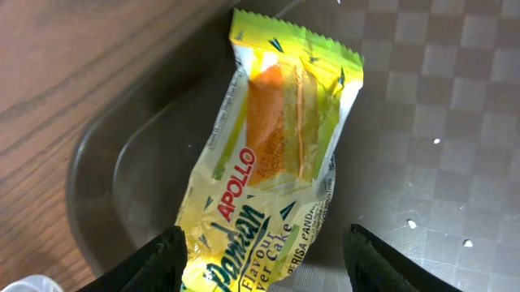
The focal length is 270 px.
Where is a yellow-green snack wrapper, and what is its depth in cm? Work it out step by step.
Position in the image: (253, 211)
Opposite edges: (205, 148), (333, 183)
Size in pixels = √((333 - 205)² + (183 - 148)²) = 133 px
True size ≈ 5.6 cm
Depth = focal length · true size / size in pixels = 270 · 5.6 / 133 = 11.4 cm
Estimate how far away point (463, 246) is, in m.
0.10
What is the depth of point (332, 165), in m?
0.10
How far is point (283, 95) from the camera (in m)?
0.10
